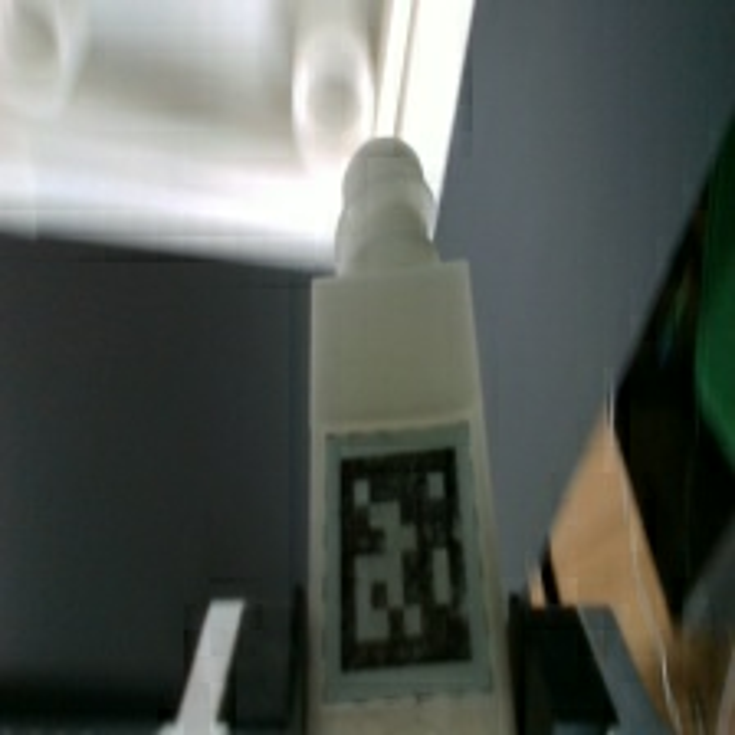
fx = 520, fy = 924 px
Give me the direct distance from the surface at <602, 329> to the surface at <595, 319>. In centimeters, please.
0.7
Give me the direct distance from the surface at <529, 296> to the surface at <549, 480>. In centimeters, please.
9.8
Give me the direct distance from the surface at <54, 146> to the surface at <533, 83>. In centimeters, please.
21.1
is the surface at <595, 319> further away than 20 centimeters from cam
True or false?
true
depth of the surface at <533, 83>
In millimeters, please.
238
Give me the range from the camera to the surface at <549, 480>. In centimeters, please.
35.1
